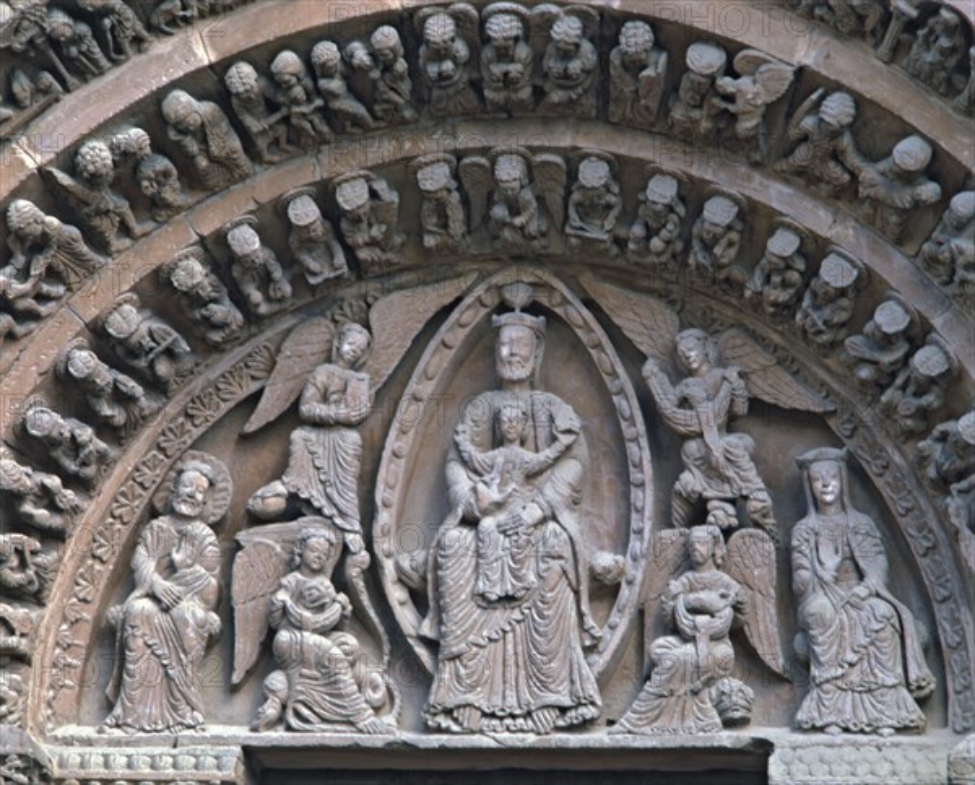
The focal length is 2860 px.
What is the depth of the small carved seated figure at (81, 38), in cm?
1214.1
